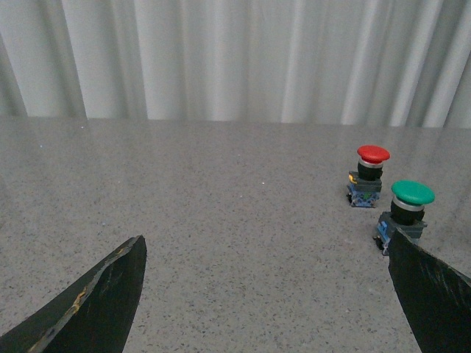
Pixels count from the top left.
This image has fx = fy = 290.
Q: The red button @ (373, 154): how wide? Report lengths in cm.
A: About 3.5 cm across.
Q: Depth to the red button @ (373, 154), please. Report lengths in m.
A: 0.349 m from the camera.
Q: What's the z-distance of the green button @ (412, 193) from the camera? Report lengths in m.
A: It's roughly 0.272 m from the lens.
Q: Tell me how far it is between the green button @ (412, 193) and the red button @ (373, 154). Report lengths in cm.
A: I get 8.8 cm.
